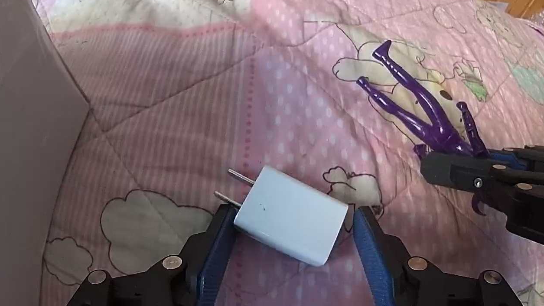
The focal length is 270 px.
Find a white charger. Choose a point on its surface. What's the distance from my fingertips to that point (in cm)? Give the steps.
Where the fingertips would meet: at (292, 211), depth ≈ 13.1 cm
White charger: at (288, 215), depth ≈ 10.5 cm
Forward = object depth - fingertip depth = 10.5 - 13.1 = -2.6 cm
Right of the fingertips ≈ -0.2 cm
Down from the fingertips ≈ -0.5 cm
Straight-line distance = √(forward² + right² + down²) = √((-2.6)² + (-0.2)² + (-0.5)²) = 2.7 cm
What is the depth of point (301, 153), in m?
0.14
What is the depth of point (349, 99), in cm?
16.4
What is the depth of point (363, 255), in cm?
9.9
